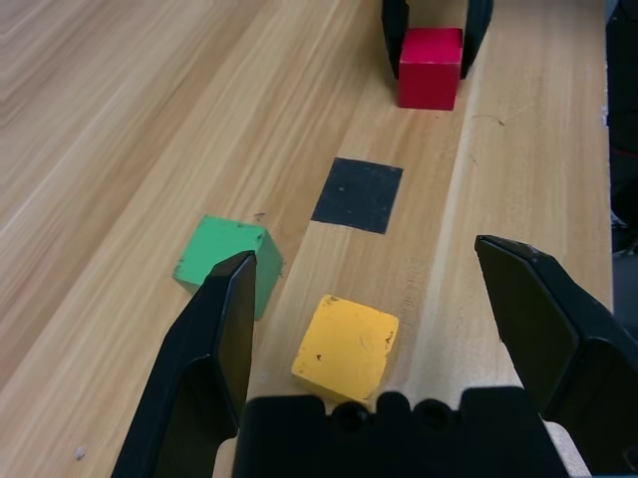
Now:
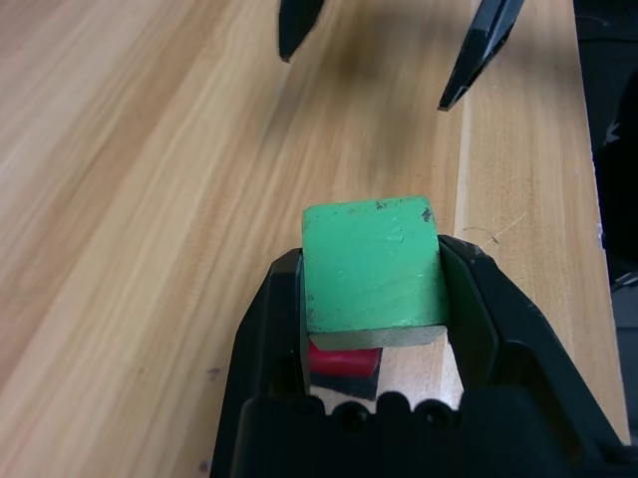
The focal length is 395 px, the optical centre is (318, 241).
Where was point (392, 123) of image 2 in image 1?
hidden
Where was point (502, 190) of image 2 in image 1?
[512, 87]
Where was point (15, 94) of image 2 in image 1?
[127, 47]
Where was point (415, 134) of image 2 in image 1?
hidden
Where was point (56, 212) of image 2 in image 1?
[151, 119]
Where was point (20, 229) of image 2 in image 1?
[127, 130]
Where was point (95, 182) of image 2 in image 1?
[179, 99]
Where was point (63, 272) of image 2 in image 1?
[154, 155]
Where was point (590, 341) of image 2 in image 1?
[585, 195]
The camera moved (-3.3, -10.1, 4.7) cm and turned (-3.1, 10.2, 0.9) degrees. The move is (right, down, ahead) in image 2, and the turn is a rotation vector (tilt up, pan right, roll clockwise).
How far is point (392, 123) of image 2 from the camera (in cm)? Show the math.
Match in image 1: hidden, so can't triangulate
Depth: about 28.7 cm
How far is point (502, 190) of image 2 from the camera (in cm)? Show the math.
Match in image 1: (512, 87)
Lens distortion: small
With the camera's turn undone = (512, 87) rotated by (3.1, -10.2, -0.9) degrees = (432, 71)
Parallax in y = 71 - 190 = -119 px
Pixels from centre = 71 - 241 = -170 px
Depth = (focal length * move down - pixels from centre * move ahead) / parallax = (395 * (-10.1) - (-170) * 4.7) / (-119) = (-3989.5 - (-799)) / (-119) = -3190.5 / (-119) = 26.8 cm
